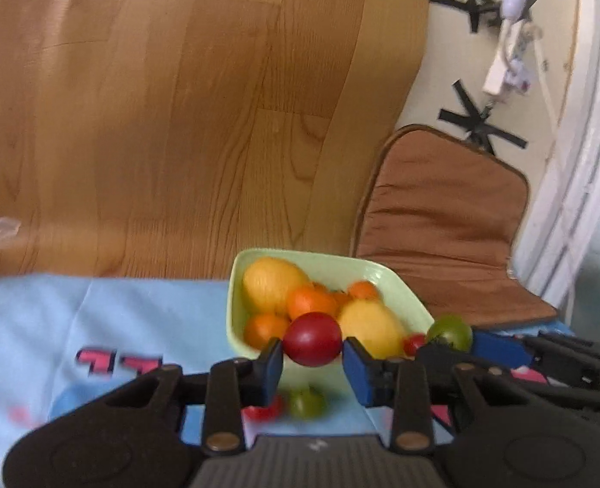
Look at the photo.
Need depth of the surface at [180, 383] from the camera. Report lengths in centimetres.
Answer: approximately 8.7 cm
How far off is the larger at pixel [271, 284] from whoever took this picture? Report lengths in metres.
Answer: approximately 0.266 m
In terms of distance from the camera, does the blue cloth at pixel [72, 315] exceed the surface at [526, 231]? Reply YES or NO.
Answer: NO
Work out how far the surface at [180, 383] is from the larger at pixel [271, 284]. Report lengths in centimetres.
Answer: approximately 18.0 cm
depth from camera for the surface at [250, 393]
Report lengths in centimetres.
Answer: approximately 9.6 cm
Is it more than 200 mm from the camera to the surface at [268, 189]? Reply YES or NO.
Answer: YES
